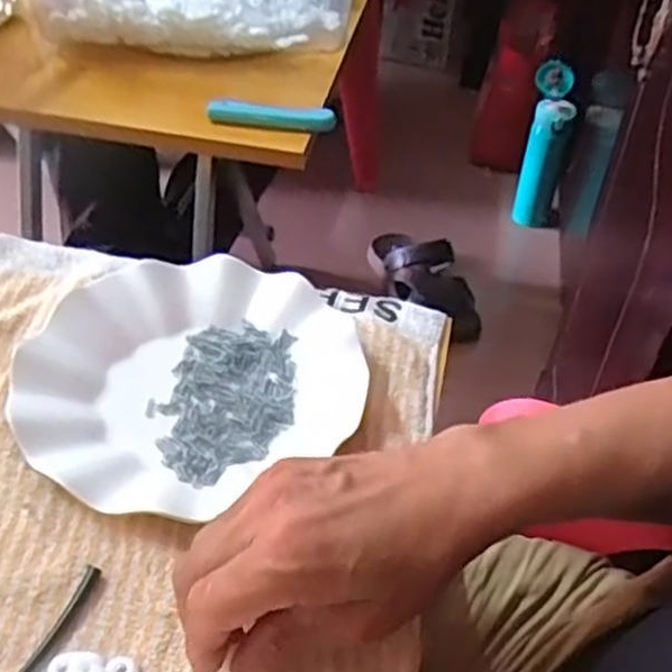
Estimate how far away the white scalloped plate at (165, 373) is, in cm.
44.0
